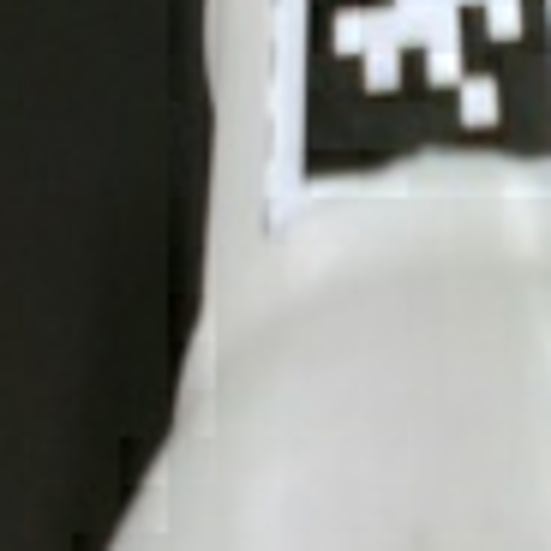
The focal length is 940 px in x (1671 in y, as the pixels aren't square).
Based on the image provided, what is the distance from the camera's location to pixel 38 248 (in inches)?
4.78

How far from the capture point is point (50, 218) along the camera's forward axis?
12.3cm

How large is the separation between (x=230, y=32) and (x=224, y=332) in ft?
0.064

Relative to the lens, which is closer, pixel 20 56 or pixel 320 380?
pixel 320 380

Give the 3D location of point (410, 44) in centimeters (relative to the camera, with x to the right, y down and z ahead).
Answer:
(1.0, -1.0, 7.3)

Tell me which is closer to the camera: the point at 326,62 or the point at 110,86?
the point at 326,62

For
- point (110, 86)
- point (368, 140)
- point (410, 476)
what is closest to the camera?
point (410, 476)

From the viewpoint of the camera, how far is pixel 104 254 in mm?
121

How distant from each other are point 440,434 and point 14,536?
0.238ft

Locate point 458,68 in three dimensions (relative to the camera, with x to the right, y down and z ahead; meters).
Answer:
(0.014, -0.009, 0.072)

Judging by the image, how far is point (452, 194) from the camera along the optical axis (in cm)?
6.3

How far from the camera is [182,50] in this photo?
0.128m

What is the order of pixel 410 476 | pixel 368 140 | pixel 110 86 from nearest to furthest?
1. pixel 410 476
2. pixel 368 140
3. pixel 110 86

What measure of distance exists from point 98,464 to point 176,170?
0.023 m

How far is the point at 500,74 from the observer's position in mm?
71

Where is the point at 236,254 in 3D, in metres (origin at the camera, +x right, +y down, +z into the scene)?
(-0.003, -0.001, 0.070)

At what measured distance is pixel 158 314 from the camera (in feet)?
0.386

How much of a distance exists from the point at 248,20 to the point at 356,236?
2.0 centimetres

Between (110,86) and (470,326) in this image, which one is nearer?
(470,326)

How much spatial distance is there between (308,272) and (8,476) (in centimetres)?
6.1

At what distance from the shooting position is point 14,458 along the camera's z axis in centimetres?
11.4

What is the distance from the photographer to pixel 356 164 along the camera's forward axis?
69mm

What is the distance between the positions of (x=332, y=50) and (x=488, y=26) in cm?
1.2
